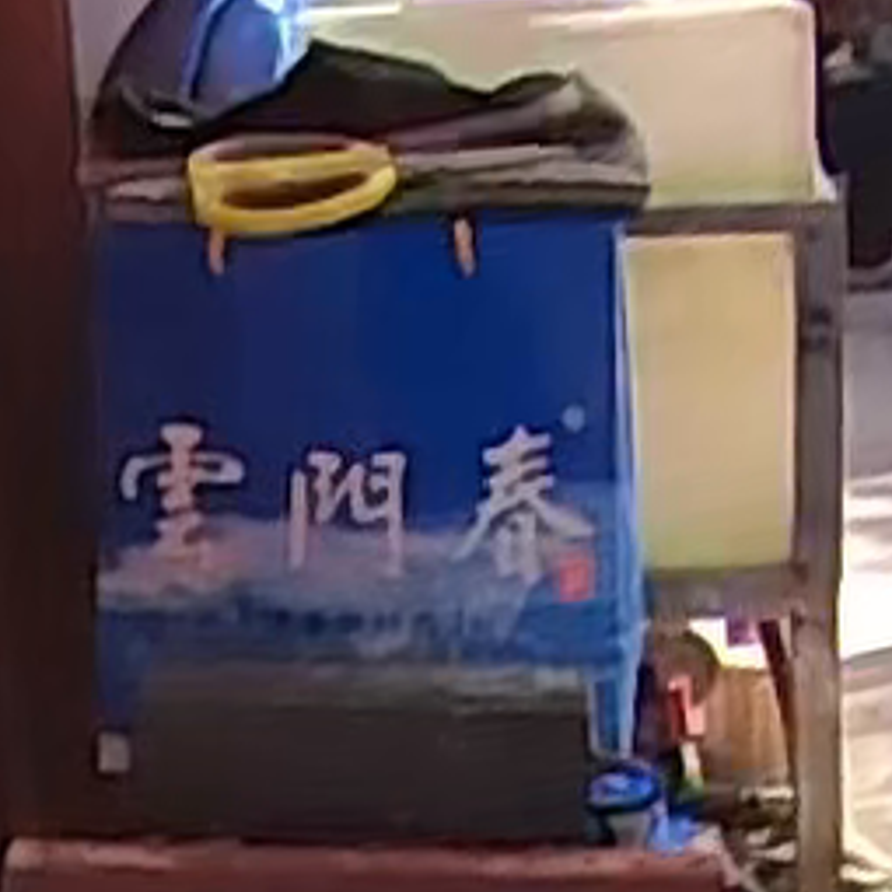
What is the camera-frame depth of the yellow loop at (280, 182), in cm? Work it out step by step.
Opposite edges: (187, 192), (400, 180)
Real span across the view ≈ 10.1 cm
Span in the image = √((400 - 187)² + (192 - 180)²) = 213 px
Focal length ≈ 2450 px
Depth = focal length · real span / span in the image = 2450 · 10.1 / 213 = 116.2 cm
